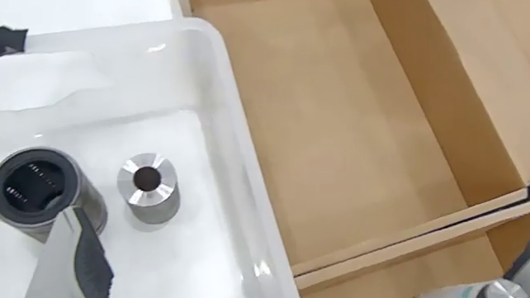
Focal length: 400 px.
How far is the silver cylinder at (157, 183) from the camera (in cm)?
26.2
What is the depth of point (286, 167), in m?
0.344
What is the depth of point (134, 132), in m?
0.327
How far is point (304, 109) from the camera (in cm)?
36.9
